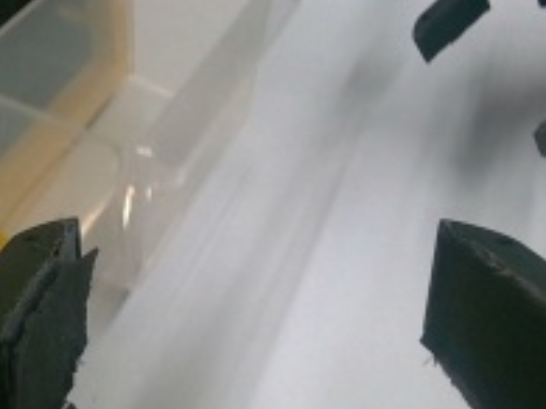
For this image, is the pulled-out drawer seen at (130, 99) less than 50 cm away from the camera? yes
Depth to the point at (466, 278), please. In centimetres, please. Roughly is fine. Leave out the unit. 9
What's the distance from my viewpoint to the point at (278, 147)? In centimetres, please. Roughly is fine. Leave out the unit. 32
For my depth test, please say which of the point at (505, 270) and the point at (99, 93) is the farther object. point at (99, 93)
